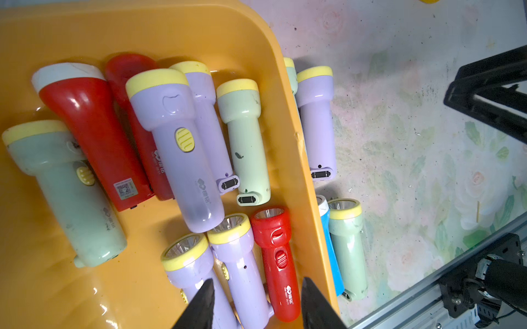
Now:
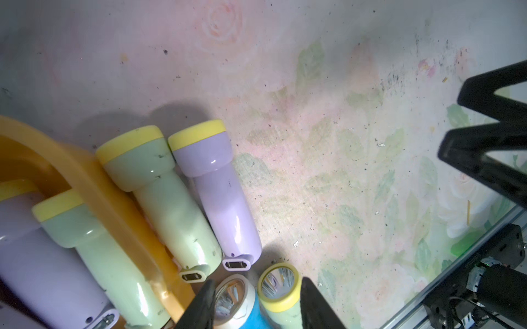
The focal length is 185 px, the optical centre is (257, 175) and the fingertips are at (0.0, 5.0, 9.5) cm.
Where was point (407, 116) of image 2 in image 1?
[437, 119]
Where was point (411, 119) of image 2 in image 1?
[439, 122]
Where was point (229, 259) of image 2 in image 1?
[315, 170]
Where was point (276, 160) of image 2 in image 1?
[347, 121]
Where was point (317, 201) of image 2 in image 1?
[370, 161]
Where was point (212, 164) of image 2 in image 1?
[320, 97]
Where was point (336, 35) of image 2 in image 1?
[396, 50]
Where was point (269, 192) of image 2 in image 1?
[338, 142]
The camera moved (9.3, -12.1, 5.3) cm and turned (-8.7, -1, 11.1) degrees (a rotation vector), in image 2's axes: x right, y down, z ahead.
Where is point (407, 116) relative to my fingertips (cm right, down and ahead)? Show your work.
In image 1: (437, 119)
Lens distortion: small
With the camera's turn undone = (437, 119) rotated by (8.7, 1, -11.1) degrees = (439, 47)
Disparity in y = 47 - 116 = -69 px
Pixels from centre = 47 - 175 = -128 px
Depth = (focal length · move down - pixels from centre · move ahead) / disparity = (185 · (-12.1) - (-128) · 5.3) / (-69) = (-2238.5 - (-678.4)) / (-69) = -1560.1 / (-69) = 22.6 cm
Right of the camera ≈ 18.3 cm
Down from the camera ≈ -6.8 cm
Offset = (right, down, depth) - fingertips = (18.3, -6.8, 22.6) - (0.0, 5.0, 9.5) = (18.3, -11.8, 13.1) cm
If I closed now, would that point be between the fingertips? no
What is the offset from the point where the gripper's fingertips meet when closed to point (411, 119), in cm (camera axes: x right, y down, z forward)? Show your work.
In image 1: (439, 122)
Lens distortion: small
With the camera's turn undone = (439, 122) rotated by (8.7, 1, -11.1) degrees = (442, 50)
Disparity in y = 50 - 119 = -69 px
Pixels from centre = 50 - 175 = -125 px
Depth = (focal length · move down - pixels from centre · move ahead) / disparity = (185 · (-12.1) - (-125) · 5.3) / (-69) = (-2238.5 - (-662.5)) / (-69) = -1576 / (-69) = 22.8 cm
Right of the camera ≈ 18.9 cm
Down from the camera ≈ -6.5 cm
Offset = (right, down, depth) - fingertips = (18.9, -6.5, 22.8) - (0.0, 5.0, 9.5) = (18.9, -11.5, 13.3) cm
If I closed now, would that point be between the fingertips? no
